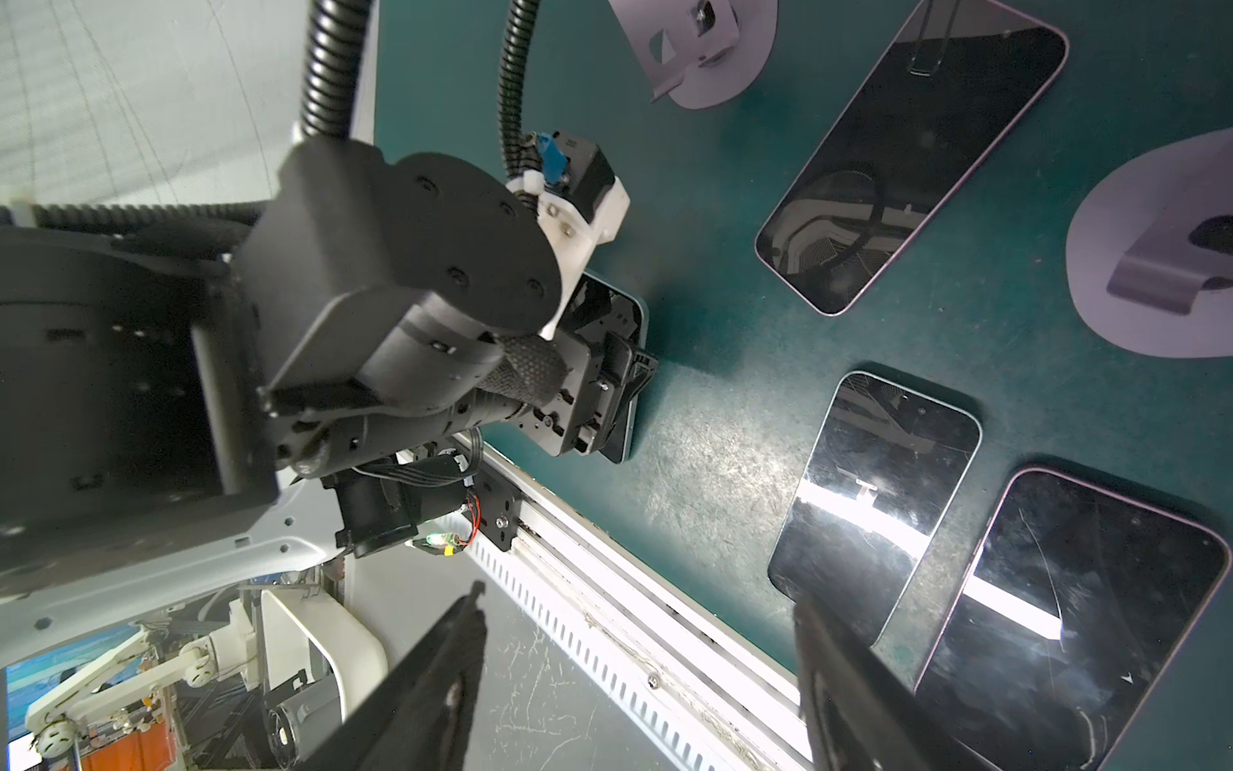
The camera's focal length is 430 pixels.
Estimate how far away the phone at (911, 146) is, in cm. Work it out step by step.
True span ≈ 7.2 cm
Edges: (854, 96), (957, 187)
Span in the image = √((957 − 854)² + (187 − 96)²) = 137 px
Distance = focal length × true span / span in the image = 430 × 7.2 / 137 = 22.6 cm
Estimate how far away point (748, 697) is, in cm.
31.4
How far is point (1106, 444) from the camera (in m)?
0.20
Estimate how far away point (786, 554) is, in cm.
28.1
